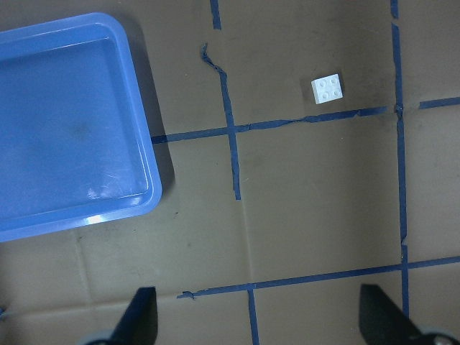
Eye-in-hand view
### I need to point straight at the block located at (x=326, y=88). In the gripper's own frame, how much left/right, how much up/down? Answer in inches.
right by 4.4 inches, up by 5.6 inches

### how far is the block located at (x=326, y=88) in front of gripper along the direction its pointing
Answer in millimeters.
292 millimeters

